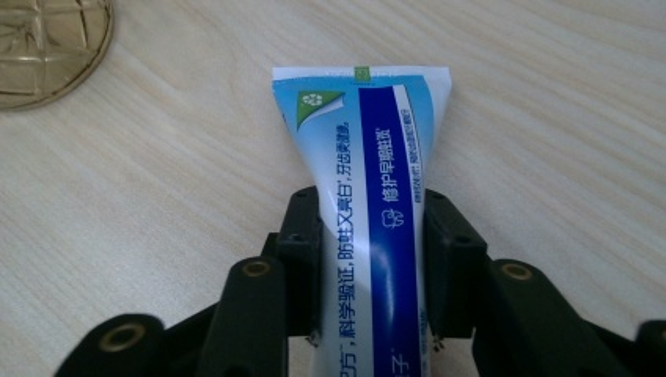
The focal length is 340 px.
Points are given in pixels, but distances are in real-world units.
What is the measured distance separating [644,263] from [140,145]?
0.177 m

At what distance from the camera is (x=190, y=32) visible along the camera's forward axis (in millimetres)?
134

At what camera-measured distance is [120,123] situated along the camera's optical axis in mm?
126

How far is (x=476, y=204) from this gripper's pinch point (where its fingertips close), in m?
0.040

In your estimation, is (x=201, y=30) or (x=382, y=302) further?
(x=201, y=30)

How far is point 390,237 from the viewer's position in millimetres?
80

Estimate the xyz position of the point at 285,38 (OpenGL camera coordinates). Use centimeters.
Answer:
(-1.8, 5.8, -13.2)

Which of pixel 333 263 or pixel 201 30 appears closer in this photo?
pixel 333 263

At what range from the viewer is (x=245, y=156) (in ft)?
0.400

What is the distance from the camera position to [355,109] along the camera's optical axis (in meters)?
0.109

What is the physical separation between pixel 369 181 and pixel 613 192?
0.087 metres

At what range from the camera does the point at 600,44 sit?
0.127 m

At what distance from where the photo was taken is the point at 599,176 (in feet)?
0.382

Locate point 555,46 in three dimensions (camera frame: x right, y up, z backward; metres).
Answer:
(0.084, 0.053, -0.128)

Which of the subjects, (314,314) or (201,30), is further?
(201,30)

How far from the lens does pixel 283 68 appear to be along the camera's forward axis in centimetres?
12.8

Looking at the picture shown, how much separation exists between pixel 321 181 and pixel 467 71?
8.0 centimetres

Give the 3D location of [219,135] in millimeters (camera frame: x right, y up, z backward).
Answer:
(-41, 19, -124)

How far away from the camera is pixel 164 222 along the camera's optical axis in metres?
0.118

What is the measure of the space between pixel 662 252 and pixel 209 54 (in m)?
0.172

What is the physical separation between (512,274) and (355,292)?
0.032 meters

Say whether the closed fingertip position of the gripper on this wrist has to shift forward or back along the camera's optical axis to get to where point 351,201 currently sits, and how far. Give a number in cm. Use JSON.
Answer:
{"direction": "back", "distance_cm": 3.1}

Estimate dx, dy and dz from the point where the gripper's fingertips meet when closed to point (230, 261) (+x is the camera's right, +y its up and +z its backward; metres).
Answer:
(-0.043, -0.018, -0.002)

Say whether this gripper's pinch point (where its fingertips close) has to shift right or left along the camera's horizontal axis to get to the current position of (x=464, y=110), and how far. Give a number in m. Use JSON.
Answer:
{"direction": "right", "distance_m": 0.039}

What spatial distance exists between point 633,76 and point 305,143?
0.123m
